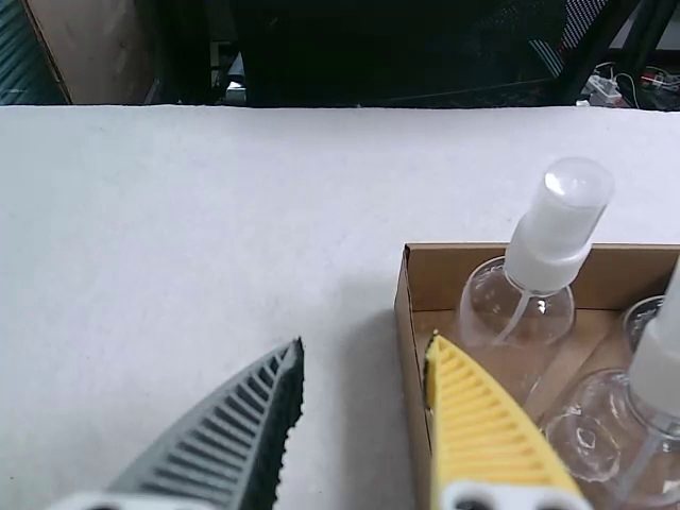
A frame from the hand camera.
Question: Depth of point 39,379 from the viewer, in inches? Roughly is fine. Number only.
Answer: 10

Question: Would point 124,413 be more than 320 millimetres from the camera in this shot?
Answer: no

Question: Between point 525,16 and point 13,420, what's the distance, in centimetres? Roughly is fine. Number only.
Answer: 63

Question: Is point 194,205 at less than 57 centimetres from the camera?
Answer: yes

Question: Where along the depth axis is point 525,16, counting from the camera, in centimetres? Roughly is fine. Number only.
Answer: 58

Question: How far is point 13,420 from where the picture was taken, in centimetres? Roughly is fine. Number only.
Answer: 25

